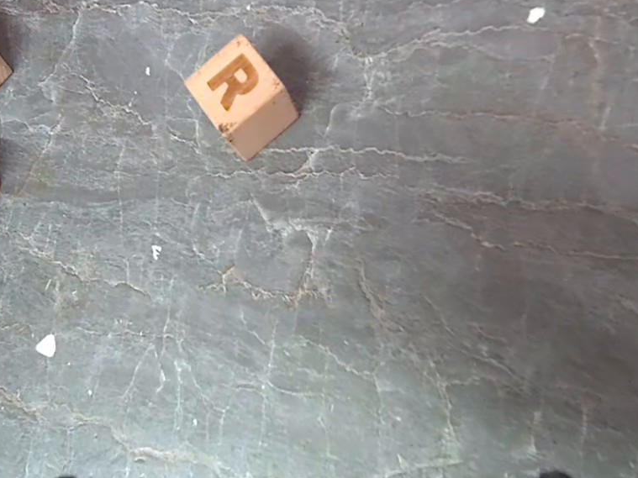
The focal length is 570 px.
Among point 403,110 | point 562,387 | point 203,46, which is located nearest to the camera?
point 562,387

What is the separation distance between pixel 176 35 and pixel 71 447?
0.172m

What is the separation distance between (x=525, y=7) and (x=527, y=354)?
0.426 feet

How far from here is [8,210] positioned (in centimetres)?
25.6

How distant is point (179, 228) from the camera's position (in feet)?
0.787

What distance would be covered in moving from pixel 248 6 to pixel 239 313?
0.426 feet

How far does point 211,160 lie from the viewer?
0.243 metres

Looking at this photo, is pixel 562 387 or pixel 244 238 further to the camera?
pixel 244 238

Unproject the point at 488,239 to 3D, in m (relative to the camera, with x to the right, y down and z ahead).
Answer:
(0.064, -0.001, 0.218)

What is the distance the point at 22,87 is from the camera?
0.266 metres

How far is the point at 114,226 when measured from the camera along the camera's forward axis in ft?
0.805

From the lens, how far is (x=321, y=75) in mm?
241

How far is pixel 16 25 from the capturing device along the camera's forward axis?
0.898 ft

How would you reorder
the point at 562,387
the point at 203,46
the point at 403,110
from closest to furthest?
the point at 562,387, the point at 403,110, the point at 203,46

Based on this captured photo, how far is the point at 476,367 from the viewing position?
0.211 m

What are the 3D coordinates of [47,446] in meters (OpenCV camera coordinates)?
(-0.111, 0.078, 0.233)

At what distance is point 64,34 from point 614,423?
280 mm

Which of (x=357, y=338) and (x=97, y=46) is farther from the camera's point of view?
(x=97, y=46)

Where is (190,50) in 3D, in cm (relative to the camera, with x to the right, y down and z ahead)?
(-6.0, -8.2, 25.4)

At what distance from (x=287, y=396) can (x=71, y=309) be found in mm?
100

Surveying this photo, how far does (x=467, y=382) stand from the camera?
0.210 m

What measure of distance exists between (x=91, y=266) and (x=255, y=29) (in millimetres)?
122
